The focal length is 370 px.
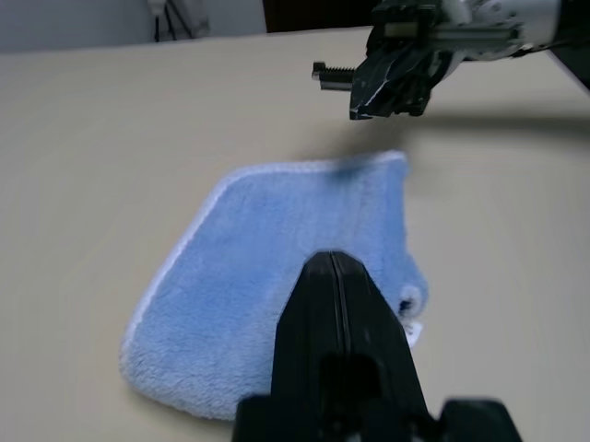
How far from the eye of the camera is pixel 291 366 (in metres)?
0.078

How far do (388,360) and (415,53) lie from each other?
21.8cm

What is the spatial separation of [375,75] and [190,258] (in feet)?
0.528

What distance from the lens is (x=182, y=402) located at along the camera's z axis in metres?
0.159

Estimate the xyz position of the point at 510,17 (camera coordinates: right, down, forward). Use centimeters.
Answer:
(15.2, -14.5, 25.2)

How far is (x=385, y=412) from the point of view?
62mm

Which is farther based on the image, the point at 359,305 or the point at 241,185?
the point at 241,185

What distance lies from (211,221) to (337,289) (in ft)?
0.541

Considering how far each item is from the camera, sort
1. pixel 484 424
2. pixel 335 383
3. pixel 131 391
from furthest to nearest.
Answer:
pixel 131 391, pixel 335 383, pixel 484 424

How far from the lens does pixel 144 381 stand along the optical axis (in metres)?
0.166

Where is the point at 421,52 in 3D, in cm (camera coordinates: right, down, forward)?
(8.3, -11.2, 23.3)

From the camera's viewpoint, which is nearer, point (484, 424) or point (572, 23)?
point (484, 424)

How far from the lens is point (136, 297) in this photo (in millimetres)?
214

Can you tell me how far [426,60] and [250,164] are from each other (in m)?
0.152

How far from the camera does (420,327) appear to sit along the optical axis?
0.187 metres

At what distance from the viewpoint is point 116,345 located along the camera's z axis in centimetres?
19.3

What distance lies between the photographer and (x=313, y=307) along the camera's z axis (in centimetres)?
8.9

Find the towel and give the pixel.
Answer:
[277, 250]
